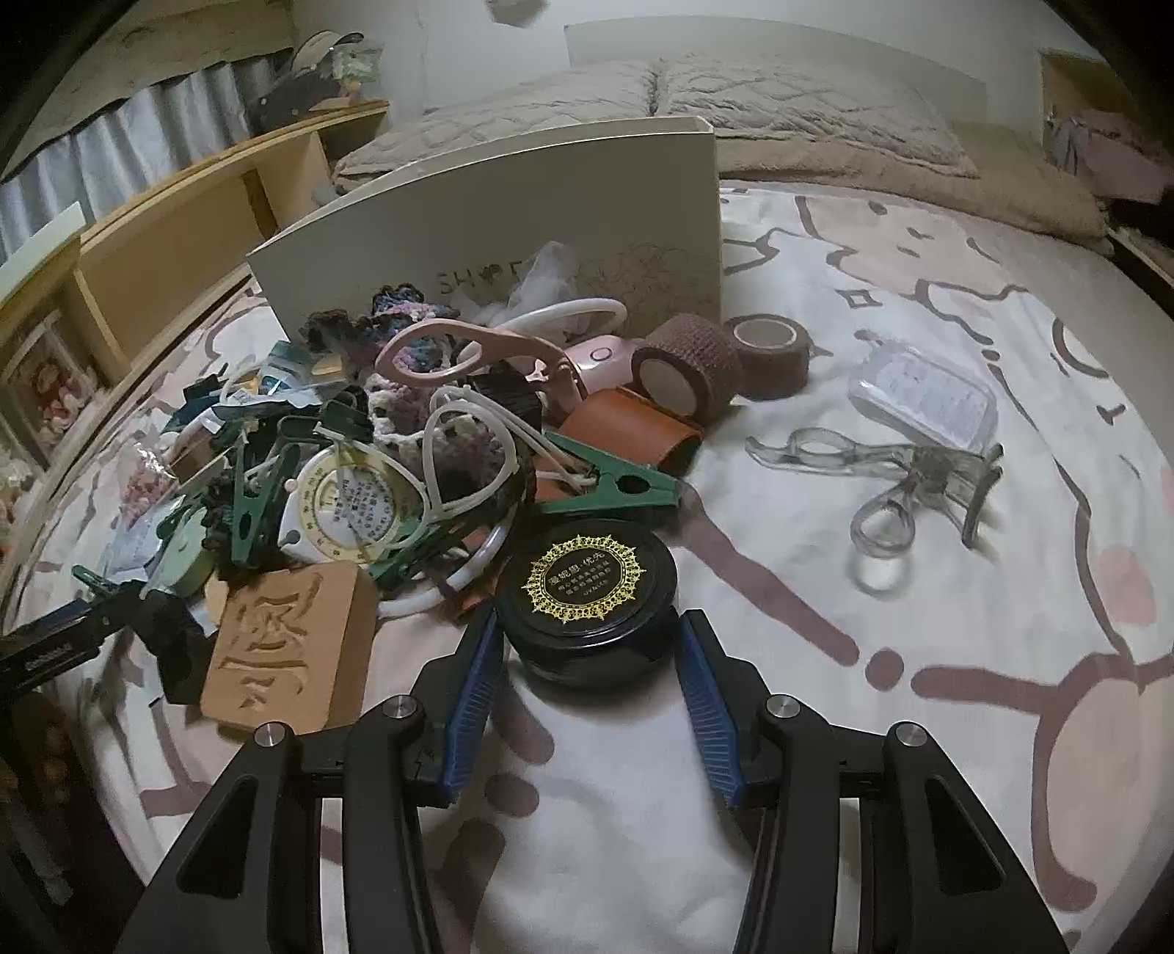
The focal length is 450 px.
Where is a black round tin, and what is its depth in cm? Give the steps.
Position in the image: (585, 597)
Endpoints: (496, 603), (672, 603)
Apparent span = 672 − 496 = 176 px
Actual span ≈ 4.4 cm
Distance = focal length × actual span / apparent span = 450 × 4.4 / 176 = 11.3 cm
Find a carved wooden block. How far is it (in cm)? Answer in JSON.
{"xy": [291, 654], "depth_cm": 11.6}
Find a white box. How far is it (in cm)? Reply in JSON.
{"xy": [621, 190], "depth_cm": 16.8}
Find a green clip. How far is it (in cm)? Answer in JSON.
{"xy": [625, 485], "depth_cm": 14.9}
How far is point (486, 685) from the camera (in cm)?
9.8
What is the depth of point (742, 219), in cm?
35.9
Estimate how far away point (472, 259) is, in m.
0.206
